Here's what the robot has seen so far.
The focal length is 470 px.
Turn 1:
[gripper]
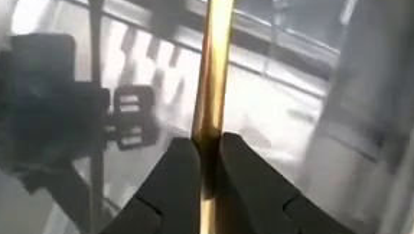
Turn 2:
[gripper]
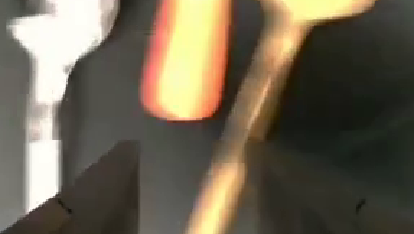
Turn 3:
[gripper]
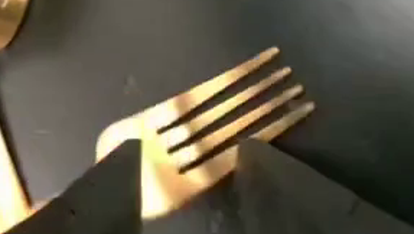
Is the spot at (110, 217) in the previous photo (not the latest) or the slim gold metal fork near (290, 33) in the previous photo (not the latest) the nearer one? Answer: The spot at (110, 217) in the previous photo (not the latest)
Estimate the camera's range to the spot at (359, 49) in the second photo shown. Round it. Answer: 11cm
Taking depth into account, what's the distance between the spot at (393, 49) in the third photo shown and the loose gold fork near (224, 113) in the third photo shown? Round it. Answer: 4cm
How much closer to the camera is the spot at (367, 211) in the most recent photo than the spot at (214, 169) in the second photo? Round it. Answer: 6cm
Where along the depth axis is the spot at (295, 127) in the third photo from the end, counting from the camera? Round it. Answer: 23cm
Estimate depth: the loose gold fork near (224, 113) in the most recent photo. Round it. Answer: 12cm
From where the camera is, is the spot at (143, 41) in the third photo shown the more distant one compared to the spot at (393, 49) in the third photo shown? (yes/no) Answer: Yes
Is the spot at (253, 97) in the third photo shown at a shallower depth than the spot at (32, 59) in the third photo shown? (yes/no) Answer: Yes
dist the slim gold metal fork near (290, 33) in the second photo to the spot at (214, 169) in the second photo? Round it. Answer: 4cm
